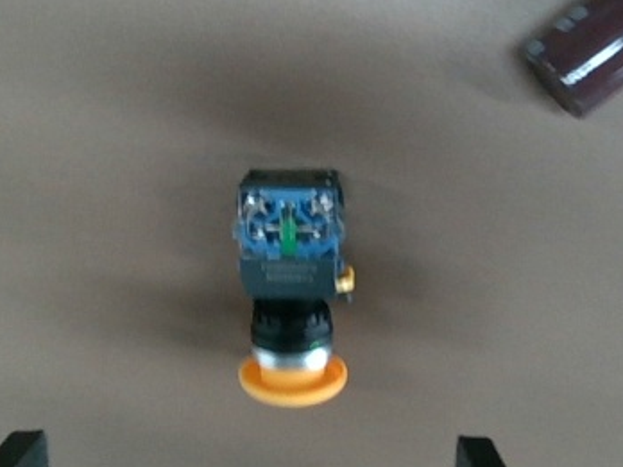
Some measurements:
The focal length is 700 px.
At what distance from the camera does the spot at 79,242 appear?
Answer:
0.261 metres, roughly.
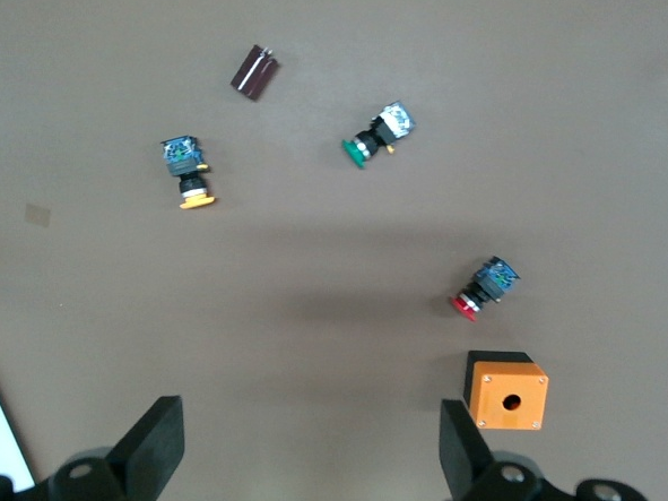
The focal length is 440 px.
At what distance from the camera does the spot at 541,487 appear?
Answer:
0.101 metres, roughly.
